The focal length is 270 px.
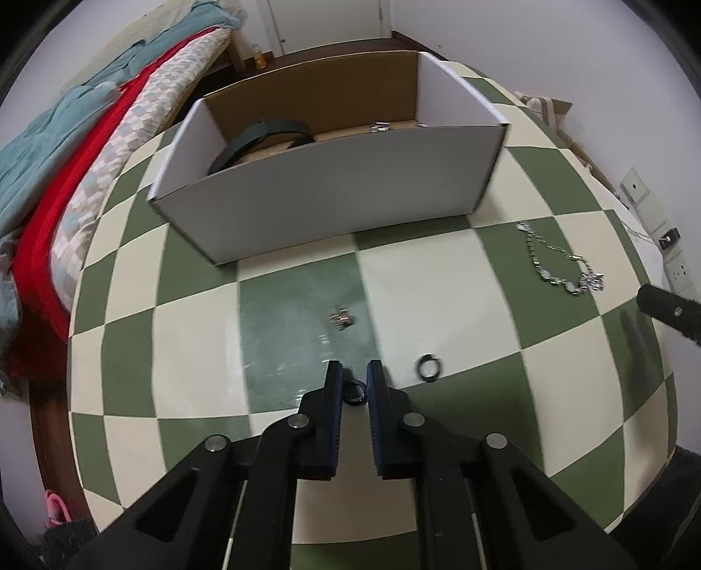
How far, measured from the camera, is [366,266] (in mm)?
150

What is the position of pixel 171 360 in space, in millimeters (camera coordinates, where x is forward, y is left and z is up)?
(141, 116, -40)

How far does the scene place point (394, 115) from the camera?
19.1 cm

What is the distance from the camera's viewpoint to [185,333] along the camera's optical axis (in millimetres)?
146

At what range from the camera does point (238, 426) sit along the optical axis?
12.4 cm

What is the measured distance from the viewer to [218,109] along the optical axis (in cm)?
15.3

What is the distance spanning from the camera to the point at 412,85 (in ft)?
0.538

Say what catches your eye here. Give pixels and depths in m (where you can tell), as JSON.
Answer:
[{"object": "black band", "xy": [259, 140]}, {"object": "white cardboard box", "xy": [333, 206], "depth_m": 0.132}, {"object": "small black ring", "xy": [354, 391]}, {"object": "green-and-cream checked table", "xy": [438, 281], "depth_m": 0.142}, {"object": "small silver earring", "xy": [341, 319], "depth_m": 0.139}]

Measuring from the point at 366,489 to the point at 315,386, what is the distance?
0.060 meters

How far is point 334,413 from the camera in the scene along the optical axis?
0.270 feet

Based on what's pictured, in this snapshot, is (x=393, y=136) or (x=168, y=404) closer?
(x=393, y=136)

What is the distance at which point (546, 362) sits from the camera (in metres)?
0.118

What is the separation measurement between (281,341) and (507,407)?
0.124m

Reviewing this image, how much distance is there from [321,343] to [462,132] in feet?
0.403

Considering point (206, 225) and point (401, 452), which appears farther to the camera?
point (206, 225)

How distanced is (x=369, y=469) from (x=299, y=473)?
0.216 ft

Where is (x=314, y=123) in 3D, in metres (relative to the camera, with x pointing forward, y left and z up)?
(0.188, 0.031, 0.144)

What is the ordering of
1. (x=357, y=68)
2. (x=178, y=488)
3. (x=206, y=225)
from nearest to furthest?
(x=178, y=488) < (x=206, y=225) < (x=357, y=68)
